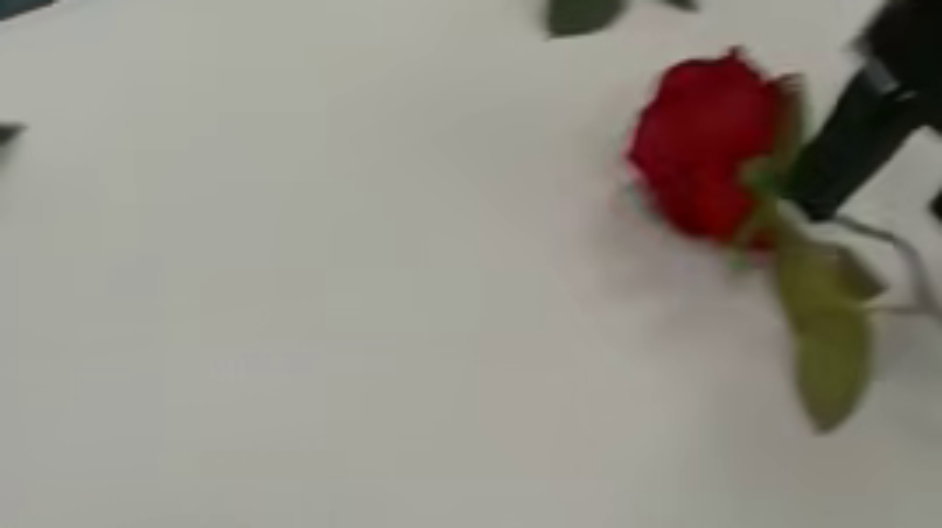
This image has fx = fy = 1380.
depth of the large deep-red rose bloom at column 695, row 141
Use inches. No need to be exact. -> 22 in.
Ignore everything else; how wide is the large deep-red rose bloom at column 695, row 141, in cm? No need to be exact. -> 5 cm wide.
